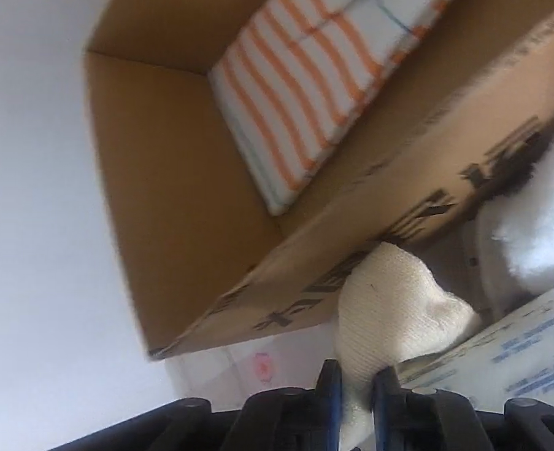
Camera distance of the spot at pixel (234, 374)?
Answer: About 337mm from the camera.
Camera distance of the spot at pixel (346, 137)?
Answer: About 266mm from the camera.
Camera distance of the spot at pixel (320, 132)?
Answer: About 266mm from the camera.
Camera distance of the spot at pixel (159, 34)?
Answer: About 301mm from the camera.
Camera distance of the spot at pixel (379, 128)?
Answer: About 247mm from the camera.
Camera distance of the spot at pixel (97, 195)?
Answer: About 791mm from the camera.
